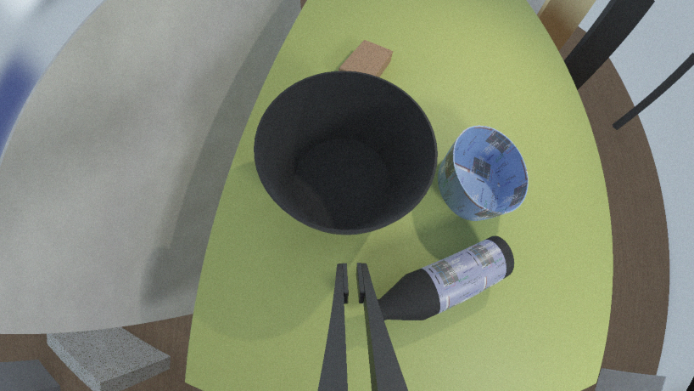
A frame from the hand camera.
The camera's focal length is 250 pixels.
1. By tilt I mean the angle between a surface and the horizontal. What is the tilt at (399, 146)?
78 deg
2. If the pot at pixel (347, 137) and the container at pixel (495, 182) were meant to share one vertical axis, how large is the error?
192 mm
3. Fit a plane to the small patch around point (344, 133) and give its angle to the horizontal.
76 deg
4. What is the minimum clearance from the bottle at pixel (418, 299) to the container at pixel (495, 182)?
24 mm
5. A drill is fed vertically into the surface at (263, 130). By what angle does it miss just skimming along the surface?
7 deg
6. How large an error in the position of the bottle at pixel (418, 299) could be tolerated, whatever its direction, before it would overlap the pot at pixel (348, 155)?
67 mm
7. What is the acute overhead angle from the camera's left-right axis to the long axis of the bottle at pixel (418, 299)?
18 deg
